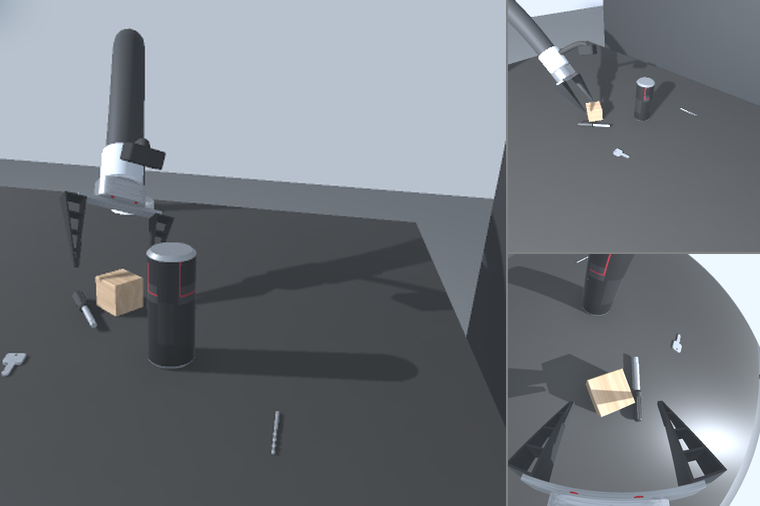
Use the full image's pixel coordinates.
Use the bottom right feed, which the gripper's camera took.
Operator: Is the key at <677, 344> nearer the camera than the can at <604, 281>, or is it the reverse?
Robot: I'd say the can.
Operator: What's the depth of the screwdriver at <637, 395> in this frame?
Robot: Approximately 7.5 inches.
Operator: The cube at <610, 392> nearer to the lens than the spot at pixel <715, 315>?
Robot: Yes
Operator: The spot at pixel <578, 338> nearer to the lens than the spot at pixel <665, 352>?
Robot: Yes
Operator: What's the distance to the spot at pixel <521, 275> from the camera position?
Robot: Its depth is about 5.7 inches.
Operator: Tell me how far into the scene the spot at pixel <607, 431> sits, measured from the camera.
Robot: Roughly 7.1 inches.
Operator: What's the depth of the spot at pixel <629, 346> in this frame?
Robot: I'd estimate 8.4 inches.
